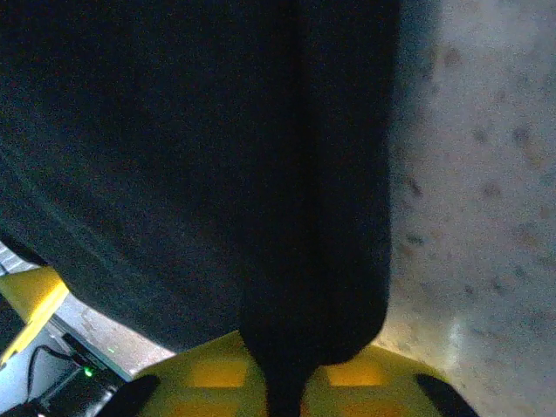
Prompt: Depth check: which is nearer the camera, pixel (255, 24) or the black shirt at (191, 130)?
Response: pixel (255, 24)

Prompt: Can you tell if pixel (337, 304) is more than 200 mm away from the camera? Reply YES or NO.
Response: NO.

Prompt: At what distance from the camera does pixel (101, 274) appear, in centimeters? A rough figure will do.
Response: 20

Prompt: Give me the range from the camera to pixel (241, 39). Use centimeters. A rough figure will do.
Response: 6

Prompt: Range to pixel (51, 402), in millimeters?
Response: 423

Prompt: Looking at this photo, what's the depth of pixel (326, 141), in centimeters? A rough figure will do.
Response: 6

